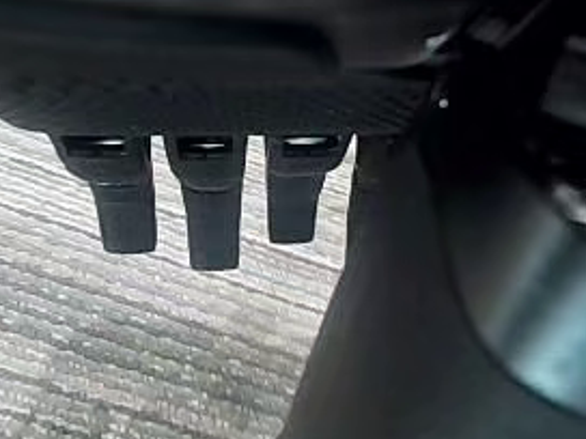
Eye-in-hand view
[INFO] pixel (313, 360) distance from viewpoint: 8.5 centimeters
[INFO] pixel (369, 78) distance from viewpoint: 7.1 centimeters
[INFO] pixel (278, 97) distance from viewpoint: 7.6 centimeters
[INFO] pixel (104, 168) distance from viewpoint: 12.3 centimeters
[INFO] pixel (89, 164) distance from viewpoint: 12.0 centimeters
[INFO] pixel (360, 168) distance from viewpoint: 10.0 centimeters
